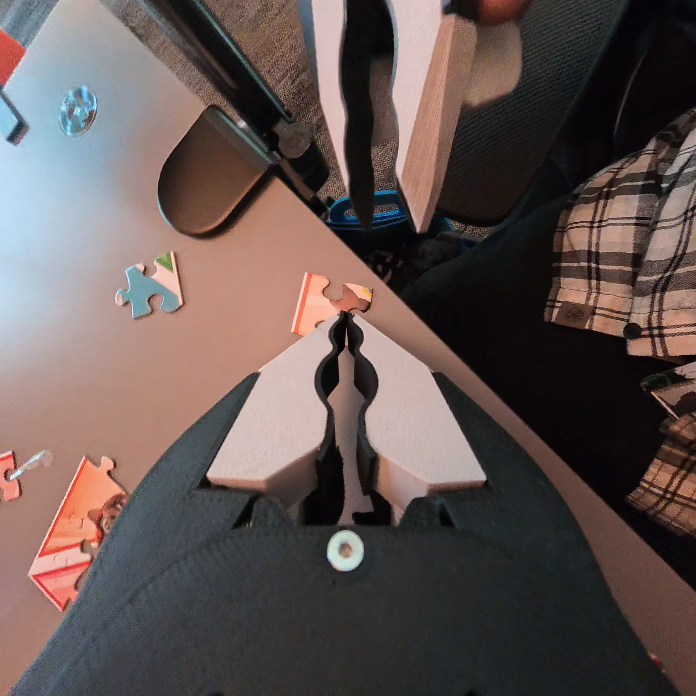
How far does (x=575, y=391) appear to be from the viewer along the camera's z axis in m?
0.24

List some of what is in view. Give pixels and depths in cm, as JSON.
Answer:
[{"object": "table", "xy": [188, 376], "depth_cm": 17.8}]

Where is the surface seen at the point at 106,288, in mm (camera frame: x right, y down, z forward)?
(-161, -40, 194)

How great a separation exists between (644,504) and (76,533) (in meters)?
0.41

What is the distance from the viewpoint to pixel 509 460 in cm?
6.8

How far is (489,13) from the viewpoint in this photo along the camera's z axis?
0.334 ft

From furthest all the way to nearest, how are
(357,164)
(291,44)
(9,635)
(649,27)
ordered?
1. (291,44)
2. (649,27)
3. (9,635)
4. (357,164)

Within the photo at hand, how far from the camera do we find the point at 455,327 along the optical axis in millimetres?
283

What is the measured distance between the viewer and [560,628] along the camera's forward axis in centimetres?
4.1

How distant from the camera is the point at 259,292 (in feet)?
0.55

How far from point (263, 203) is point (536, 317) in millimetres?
234

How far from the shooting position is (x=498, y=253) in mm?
280

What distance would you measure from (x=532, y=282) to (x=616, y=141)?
0.20 meters

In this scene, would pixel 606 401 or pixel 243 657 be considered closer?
pixel 243 657

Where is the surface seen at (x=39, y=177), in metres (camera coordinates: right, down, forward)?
(-0.224, -0.123, 0.212)

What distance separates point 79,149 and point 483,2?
25.6cm

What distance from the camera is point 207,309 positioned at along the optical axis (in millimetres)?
176
